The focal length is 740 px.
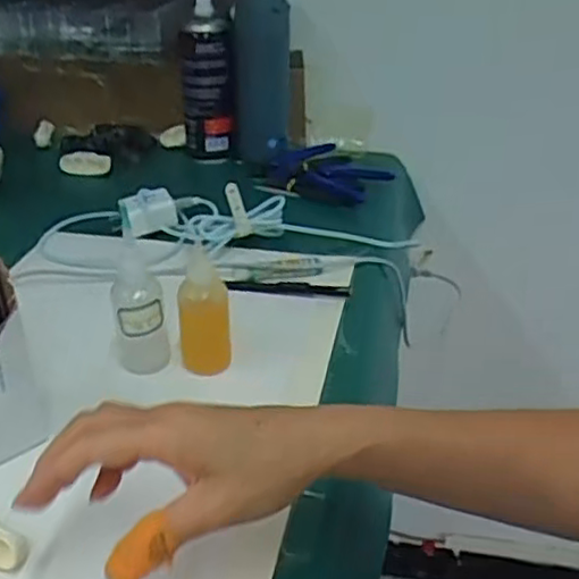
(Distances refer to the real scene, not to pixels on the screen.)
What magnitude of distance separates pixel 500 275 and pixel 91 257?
2.017 feet

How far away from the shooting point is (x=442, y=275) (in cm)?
101.2

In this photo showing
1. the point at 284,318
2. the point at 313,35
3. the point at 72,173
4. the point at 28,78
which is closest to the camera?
the point at 284,318

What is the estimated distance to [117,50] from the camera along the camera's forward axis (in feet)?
2.95

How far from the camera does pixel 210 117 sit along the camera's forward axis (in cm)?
91.0

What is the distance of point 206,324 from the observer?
53.5 cm

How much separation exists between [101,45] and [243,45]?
0.569 feet

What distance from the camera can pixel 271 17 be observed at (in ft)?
2.81

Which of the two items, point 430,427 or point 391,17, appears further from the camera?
point 391,17

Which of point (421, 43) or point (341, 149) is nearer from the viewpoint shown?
point (421, 43)

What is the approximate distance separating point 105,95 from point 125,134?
0.11 m

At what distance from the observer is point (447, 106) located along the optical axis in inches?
34.18

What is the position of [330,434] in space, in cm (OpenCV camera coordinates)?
(2.0, 6.9, 34.8)

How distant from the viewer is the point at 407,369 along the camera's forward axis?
1.11 m

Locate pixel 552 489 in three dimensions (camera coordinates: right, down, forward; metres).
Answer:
(0.137, 0.105, 0.387)

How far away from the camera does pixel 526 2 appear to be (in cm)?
68.5

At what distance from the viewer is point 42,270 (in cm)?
68.1

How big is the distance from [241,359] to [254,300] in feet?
0.20

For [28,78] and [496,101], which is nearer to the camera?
[496,101]

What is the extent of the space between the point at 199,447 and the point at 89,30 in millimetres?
706

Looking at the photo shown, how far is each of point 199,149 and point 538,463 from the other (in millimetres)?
666

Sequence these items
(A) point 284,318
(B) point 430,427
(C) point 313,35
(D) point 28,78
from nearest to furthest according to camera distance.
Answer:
(B) point 430,427 < (A) point 284,318 < (C) point 313,35 < (D) point 28,78

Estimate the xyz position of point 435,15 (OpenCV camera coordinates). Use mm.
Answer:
(129, -242, 673)
